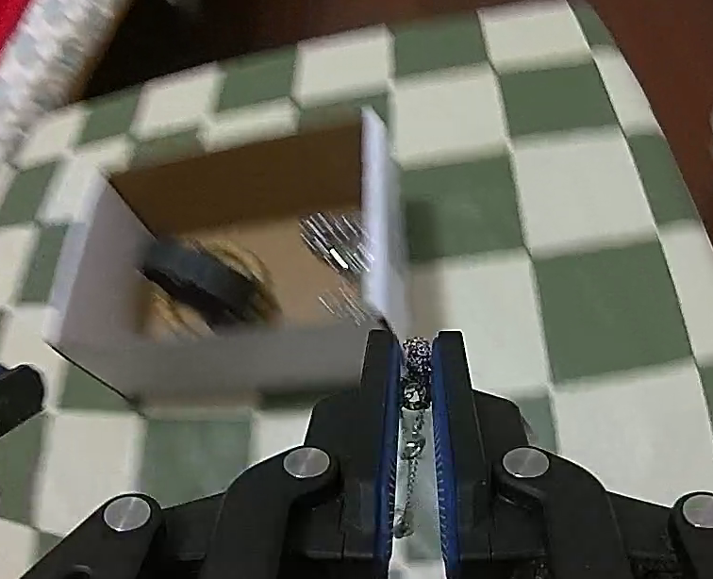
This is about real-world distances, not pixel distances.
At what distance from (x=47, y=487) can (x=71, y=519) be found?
29 mm

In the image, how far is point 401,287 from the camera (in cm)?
28.7

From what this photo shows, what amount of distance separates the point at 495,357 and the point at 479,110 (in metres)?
0.176

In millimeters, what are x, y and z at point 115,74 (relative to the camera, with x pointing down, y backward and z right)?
(-527, -1339, -635)

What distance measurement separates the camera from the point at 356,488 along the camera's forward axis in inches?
3.00

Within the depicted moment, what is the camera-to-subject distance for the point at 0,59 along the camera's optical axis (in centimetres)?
59.4

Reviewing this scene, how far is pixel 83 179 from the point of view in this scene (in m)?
0.446

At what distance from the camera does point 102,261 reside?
32.1cm

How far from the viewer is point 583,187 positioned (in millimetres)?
317

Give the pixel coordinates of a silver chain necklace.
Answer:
[414,437]

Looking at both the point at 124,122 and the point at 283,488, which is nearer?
the point at 283,488

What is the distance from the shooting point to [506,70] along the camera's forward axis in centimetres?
38.1

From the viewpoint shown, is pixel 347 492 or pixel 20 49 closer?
pixel 347 492

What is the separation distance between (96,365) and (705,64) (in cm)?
109.3

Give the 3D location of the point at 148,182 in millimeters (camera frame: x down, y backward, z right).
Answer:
(-62, -336, -128)

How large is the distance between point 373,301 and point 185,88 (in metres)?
0.334

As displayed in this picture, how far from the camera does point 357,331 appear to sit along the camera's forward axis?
246 millimetres

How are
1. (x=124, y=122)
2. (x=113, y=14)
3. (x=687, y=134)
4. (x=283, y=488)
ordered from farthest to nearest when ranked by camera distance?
(x=687, y=134) > (x=113, y=14) > (x=124, y=122) > (x=283, y=488)
